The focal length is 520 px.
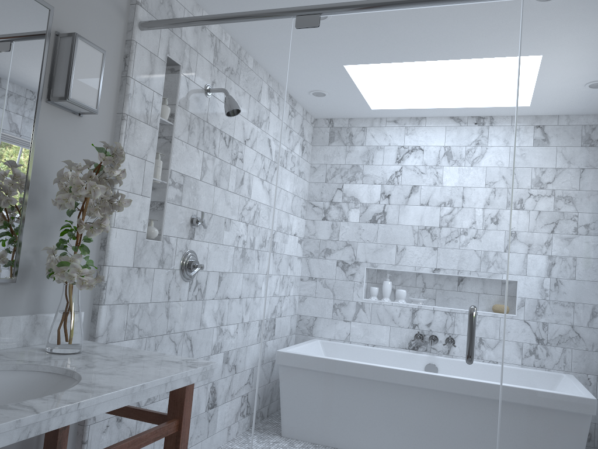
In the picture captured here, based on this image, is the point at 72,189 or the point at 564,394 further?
the point at 564,394

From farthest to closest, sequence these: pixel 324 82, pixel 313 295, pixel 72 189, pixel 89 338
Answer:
pixel 324 82 → pixel 313 295 → pixel 89 338 → pixel 72 189

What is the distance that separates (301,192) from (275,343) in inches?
79.0

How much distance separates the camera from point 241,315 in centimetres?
525

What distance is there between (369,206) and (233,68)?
2.41 m

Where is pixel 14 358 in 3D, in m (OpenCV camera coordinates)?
(-0.89, 0.42, 1.62)

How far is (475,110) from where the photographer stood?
6533 mm

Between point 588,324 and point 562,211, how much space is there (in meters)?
1.31

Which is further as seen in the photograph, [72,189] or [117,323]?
[117,323]

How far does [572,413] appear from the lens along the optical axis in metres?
4.38

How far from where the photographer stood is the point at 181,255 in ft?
16.8

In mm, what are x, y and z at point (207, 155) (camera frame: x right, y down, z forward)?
(-1028, -767, 5786)

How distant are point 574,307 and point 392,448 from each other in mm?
2522

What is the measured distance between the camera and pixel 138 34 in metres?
2.26

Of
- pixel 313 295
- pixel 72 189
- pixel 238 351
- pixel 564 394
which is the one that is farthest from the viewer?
pixel 313 295

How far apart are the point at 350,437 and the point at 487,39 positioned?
14.7 feet

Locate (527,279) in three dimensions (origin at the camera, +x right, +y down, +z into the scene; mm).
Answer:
(2473, 597, 5601)

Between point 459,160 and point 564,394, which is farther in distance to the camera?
point 459,160

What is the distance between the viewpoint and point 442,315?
18.3 ft

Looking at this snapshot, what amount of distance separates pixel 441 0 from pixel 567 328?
4.57 m

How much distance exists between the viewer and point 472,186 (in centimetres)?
622

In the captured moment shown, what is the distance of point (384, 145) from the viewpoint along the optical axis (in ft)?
22.1

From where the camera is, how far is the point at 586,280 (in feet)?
18.1
